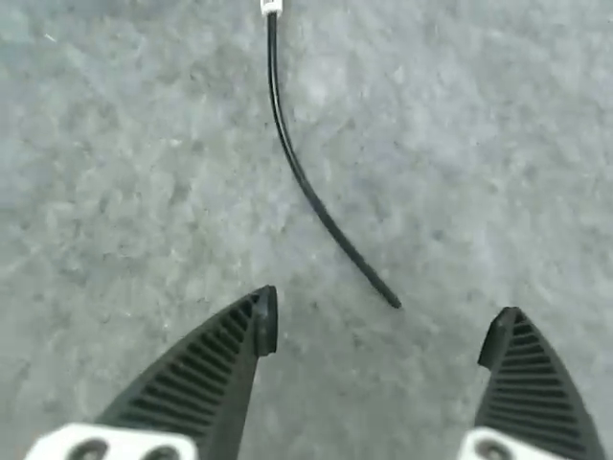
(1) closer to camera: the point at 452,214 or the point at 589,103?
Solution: point at 452,214
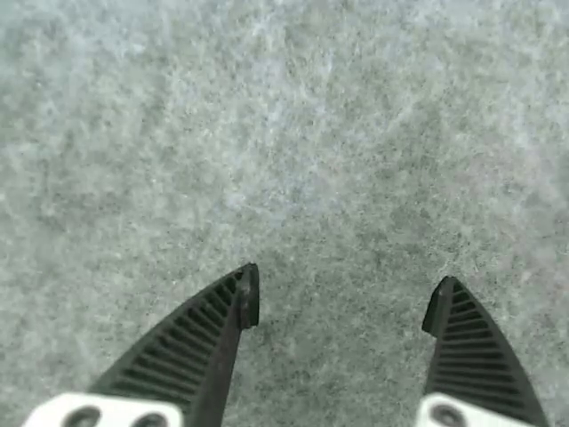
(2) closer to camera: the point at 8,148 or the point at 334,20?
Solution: point at 8,148
